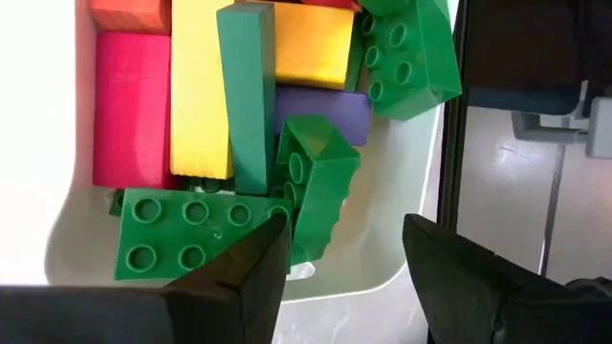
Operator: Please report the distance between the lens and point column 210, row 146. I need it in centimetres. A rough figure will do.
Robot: About 12 centimetres.
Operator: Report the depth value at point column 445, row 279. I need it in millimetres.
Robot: About 75 millimetres.
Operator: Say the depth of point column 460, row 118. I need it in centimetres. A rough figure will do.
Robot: About 25 centimetres.
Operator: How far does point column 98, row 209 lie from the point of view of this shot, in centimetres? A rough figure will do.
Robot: About 13 centimetres.
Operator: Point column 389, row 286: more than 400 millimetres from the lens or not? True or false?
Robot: False.
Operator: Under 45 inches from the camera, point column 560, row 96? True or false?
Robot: True.
